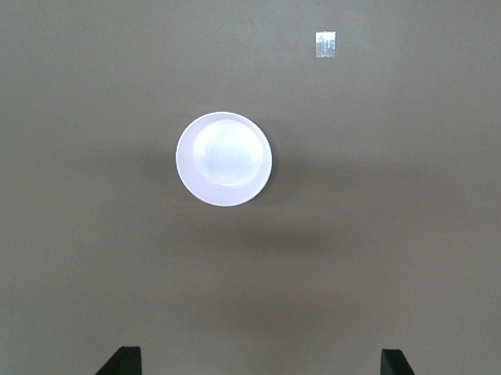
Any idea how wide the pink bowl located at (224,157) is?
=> 12.4 cm, roughly.
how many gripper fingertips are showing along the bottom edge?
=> There are two.
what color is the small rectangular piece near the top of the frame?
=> silvery white
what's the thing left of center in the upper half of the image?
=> a round bowl
